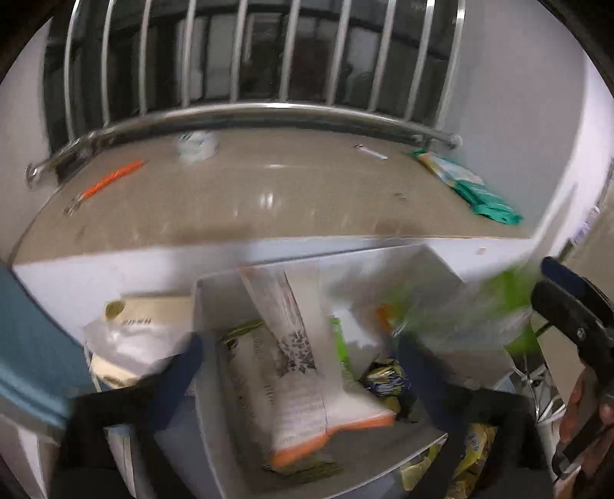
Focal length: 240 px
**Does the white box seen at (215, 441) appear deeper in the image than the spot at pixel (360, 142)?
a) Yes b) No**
b

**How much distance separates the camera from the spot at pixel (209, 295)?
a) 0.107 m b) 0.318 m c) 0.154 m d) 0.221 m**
d

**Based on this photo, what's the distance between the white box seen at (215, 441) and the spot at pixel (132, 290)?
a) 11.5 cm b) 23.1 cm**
b

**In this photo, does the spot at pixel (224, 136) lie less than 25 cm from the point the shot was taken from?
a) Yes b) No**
b

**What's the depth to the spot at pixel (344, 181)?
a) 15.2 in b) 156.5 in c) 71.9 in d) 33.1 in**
a

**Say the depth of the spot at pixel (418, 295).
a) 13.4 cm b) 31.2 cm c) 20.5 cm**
b

